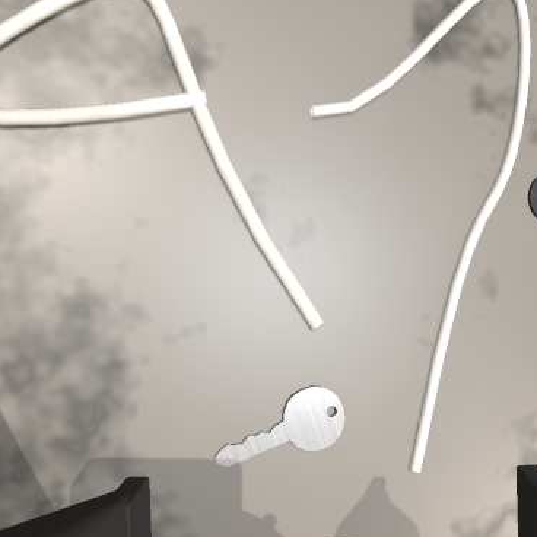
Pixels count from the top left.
The key lies ahead of the gripper tips, along the gripper axis, by 116mm.
In the end effector's frame, point (x=16, y=180)'s up/down displacement from the approach line is 75mm up.
The lateral correction needed for the key is to the left.
